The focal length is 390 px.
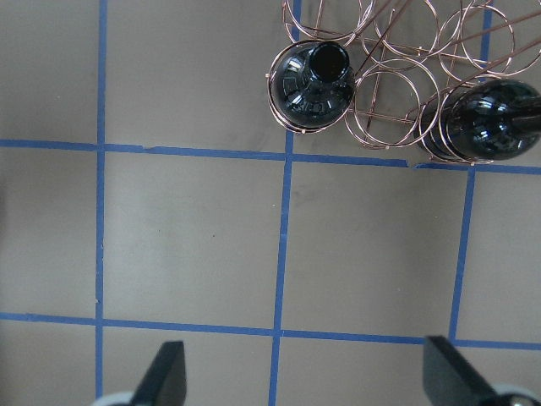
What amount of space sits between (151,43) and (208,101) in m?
0.100

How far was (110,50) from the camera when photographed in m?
0.492

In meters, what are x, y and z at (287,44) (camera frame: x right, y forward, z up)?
(0.015, 0.488, 0.195)

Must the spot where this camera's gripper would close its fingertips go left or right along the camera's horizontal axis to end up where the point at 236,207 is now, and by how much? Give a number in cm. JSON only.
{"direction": "left", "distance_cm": 6.3}

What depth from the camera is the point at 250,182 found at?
509mm

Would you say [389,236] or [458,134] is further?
[389,236]

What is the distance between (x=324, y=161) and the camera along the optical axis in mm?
505

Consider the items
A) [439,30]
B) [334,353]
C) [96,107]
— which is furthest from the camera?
[334,353]

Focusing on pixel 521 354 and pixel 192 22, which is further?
pixel 521 354

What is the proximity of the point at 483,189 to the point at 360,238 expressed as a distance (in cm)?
17.0

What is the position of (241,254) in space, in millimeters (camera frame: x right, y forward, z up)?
(-46, 521, -72)

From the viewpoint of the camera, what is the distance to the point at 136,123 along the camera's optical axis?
19.79 inches

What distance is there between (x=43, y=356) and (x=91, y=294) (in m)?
0.118

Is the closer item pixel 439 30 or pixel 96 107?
pixel 439 30

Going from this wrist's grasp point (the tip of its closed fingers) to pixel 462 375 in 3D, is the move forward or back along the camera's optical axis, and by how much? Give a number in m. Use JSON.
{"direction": "back", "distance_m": 0.043}

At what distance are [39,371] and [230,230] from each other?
341mm

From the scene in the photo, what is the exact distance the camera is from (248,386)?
0.544 metres

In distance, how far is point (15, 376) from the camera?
1.802 ft

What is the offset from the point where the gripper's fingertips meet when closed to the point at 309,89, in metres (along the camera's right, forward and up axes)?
(0.017, 0.153, 0.149)

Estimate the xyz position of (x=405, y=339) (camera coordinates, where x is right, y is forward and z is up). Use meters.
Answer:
(0.177, 0.532, -0.190)

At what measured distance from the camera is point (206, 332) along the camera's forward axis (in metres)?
0.536

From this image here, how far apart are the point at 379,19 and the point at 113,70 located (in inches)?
13.38

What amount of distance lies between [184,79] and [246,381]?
416 mm

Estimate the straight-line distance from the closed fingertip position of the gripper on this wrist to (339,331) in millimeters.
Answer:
398

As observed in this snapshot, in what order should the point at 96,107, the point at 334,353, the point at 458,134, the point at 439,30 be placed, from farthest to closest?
the point at 334,353 → the point at 96,107 → the point at 439,30 → the point at 458,134

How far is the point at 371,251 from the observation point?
0.518 metres

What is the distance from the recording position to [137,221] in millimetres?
518
